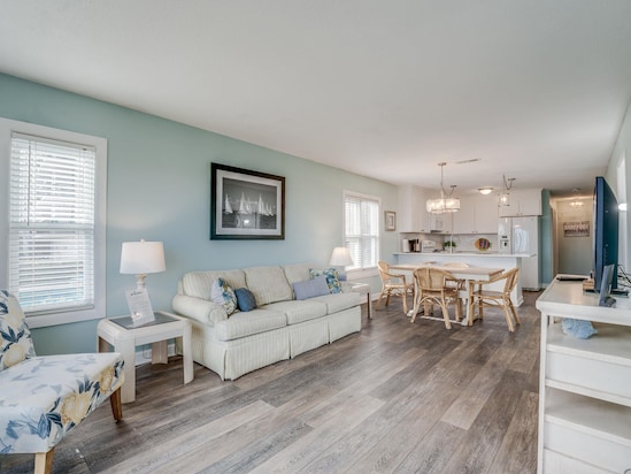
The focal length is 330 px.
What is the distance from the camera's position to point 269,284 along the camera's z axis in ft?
12.9

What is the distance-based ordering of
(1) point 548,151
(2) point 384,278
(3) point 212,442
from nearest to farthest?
(3) point 212,442, (1) point 548,151, (2) point 384,278

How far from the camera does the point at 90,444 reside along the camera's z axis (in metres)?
1.94

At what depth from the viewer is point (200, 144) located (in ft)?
12.3

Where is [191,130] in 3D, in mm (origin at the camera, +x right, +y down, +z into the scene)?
(-1401, -1198, 3664)

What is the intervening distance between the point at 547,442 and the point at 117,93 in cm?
388

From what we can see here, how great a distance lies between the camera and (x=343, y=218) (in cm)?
579

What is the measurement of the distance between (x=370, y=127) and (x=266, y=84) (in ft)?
4.68

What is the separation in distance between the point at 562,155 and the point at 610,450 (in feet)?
15.0

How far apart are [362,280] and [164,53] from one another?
491 cm

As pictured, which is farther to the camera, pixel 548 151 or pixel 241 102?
pixel 548 151

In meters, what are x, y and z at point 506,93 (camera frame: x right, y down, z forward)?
(1.64, -1.23, 2.81)

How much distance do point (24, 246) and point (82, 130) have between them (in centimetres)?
109

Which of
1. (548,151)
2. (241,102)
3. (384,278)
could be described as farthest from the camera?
(384,278)

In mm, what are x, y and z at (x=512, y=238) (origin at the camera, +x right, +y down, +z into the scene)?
(4814, 43, 8004)

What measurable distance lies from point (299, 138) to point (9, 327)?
323 cm

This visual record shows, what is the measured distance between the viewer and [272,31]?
198 cm

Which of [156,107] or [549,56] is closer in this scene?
[549,56]

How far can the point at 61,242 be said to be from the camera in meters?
2.77

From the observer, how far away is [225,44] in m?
2.12

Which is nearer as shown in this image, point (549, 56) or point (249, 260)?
point (549, 56)

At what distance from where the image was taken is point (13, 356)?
1972mm

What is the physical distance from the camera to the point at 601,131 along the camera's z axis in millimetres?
3767
